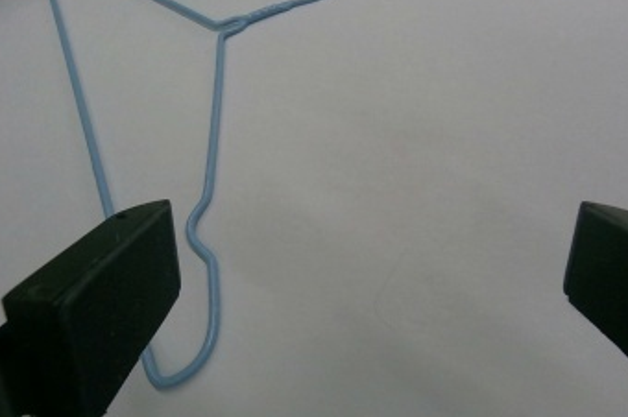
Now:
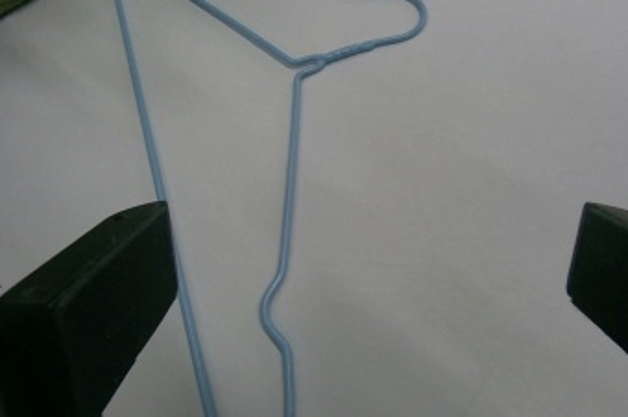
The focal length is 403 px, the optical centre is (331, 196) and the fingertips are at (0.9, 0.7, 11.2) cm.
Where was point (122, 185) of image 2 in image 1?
[55, 141]
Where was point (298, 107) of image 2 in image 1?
[221, 64]
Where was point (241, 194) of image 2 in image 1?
[168, 138]
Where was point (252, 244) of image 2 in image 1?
[178, 178]
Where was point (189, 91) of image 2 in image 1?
[119, 58]
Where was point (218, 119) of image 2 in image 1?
[147, 79]
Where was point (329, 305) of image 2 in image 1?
[252, 219]
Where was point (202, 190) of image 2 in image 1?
[132, 139]
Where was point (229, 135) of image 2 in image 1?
[158, 91]
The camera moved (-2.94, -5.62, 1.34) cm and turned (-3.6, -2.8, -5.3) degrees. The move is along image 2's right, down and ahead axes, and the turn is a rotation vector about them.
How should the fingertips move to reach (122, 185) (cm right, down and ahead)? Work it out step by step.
In image 1: (55, 141)
Lens distortion: small
Without the rotation = (55, 141) rotated by (3.6, 2.8, 5.3) degrees = (87, 93)
Shift in y = 93 − 185 = -92 px
Pixels from centre = 93 − 196 = -103 px
Depth = (focal length × move down − pixels from centre × move ahead) ÷ shift = (403 × (-5.62) − (-103) × 1.34) ÷ (-92) = (-2264.86 − (-138.02)) ÷ (-92) = -2126.84 ÷ (-92) = 23.1 cm
Right of the camera = (x − centre x) × depth ÷ focal length = (122 − 331) × 23.1 ÷ 403 = -12.0 cm
Down from the camera = (y − centre y) × depth ÷ focal length = (185 − 196) × 23.1 ÷ 403 = -0.6 cm
From the fingertips = (right, down, depth) − fingertips = (-12.0, -0.6, 23.1) − (0.9, 0.7, 11.2) = (-12.9, -1.3, 11.9) cm
Would closing now pinch that exact spot? no
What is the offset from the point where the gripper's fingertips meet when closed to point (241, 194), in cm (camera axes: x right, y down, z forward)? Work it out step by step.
In image 1: (168, 138)
Lens distortion: small
Without the rotation = (168, 138) rotated by (3.6, 2.8, 5.3) degrees = (196, 99)
Shift in y = 99 − 194 = -95 px
Pixels from centre = 99 − 196 = -97 px
Depth = (focal length × move down − pixels from centre × move ahead) ÷ shift = (403 × (-5.62) − (-97) × 1.34) ÷ (-95) = (-2264.86 − (-129.98)) ÷ (-95) = -2134.88 ÷ (-95) = 22.5 cm
Right of the camera = (x − centre x) × depth ÷ focal length = (241 − 331) × 22.5 ÷ 403 = -5.0 cm
Down from the camera = (y − centre y) × depth ÷ focal length = (194 − 196) × 22.5 ÷ 403 = -0.1 cm
From the fingertips = (right, down, depth) − fingertips = (-5.0, -0.1, 22.5) − (0.9, 0.7, 11.2) = (-5.9, -0.8, 11.3) cm
Would closing now pinch that exact spot? no
